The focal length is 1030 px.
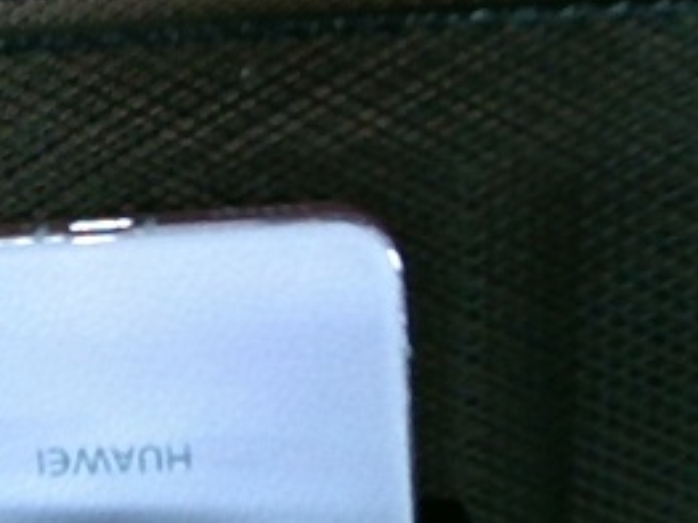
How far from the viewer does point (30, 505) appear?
0.128 meters

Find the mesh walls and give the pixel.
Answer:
(643, 155)

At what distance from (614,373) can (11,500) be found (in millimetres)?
146

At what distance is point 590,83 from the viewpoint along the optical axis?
21.0 cm

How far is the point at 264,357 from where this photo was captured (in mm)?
128

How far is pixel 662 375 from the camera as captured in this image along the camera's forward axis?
0.774 ft

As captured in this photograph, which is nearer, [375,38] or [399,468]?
[399,468]

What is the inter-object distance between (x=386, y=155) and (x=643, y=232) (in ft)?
0.187

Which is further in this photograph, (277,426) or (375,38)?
(375,38)

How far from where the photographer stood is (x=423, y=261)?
220 millimetres

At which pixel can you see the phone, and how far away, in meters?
[110,394], 0.127 meters

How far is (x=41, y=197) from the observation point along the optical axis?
8.07 inches

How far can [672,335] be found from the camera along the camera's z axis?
0.764 feet

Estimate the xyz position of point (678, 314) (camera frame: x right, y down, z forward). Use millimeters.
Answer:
(69, 11, 231)

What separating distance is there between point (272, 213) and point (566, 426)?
0.128 metres

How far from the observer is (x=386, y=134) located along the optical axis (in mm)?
209

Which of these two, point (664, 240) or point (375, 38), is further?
point (664, 240)

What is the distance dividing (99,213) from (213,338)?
0.296ft

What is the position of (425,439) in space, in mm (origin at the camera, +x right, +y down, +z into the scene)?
(16, 39, 235)
